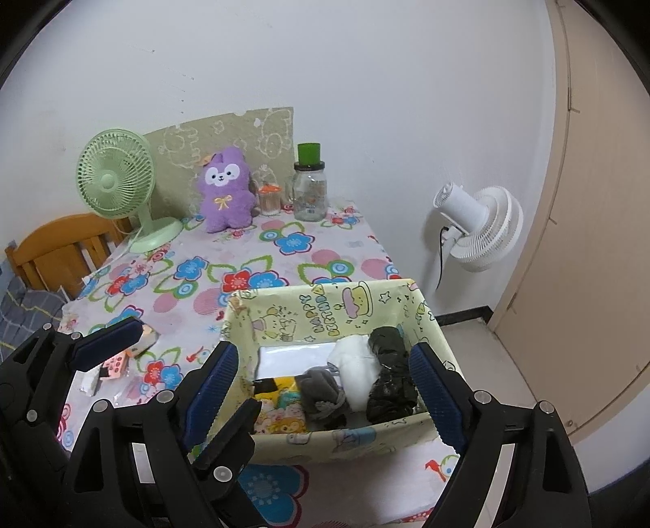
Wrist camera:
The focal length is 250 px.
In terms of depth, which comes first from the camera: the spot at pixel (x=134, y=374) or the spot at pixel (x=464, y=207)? the spot at pixel (x=134, y=374)
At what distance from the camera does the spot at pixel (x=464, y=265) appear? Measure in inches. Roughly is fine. approx. 26 inches
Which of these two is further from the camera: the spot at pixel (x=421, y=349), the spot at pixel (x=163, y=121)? the spot at pixel (x=163, y=121)
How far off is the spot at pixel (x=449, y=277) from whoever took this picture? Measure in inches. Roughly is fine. approx. 40 inches
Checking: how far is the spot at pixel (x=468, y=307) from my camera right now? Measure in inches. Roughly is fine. approx. 47 inches
